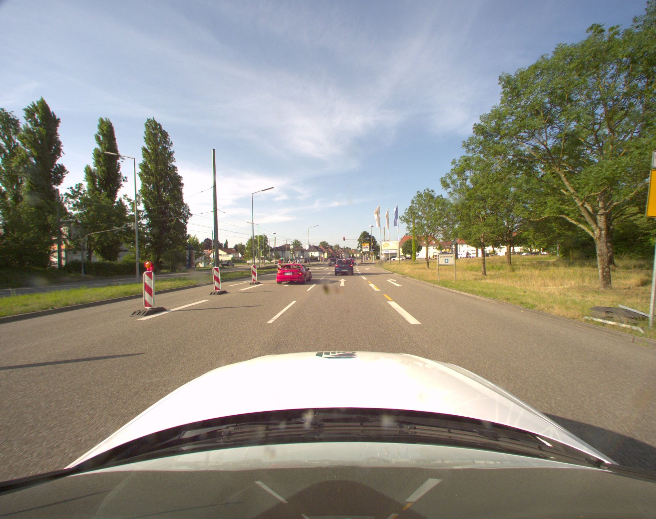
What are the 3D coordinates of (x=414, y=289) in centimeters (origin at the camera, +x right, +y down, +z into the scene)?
(396, 149, 1186)

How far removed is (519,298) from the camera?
25.4ft

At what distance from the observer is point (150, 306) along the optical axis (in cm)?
723

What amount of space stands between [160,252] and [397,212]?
4661 centimetres

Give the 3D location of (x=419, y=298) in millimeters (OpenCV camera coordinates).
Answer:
(3269, 1489, 9251)

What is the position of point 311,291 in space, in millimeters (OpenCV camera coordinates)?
(-968, 1522, 11408)

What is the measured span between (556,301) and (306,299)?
25.3 ft

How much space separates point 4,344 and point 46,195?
47467 millimetres

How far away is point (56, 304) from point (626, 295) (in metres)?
18.9

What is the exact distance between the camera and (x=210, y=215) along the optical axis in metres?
19.9

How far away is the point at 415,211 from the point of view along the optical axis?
29.7 meters

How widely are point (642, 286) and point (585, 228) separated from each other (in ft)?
9.38

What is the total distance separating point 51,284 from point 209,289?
21205 mm

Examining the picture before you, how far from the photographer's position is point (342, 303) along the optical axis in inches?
324

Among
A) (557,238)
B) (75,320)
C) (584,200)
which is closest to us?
(75,320)

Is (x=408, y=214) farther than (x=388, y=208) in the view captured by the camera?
No

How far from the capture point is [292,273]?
13846 millimetres

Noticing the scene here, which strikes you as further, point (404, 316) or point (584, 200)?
point (584, 200)

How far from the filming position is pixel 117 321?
6145mm

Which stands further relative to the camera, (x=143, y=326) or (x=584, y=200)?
(x=584, y=200)

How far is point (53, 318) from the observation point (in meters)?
6.62

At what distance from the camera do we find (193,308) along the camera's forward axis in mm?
7599

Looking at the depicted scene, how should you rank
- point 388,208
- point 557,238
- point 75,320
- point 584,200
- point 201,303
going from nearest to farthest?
point 75,320 < point 201,303 < point 584,200 < point 557,238 < point 388,208
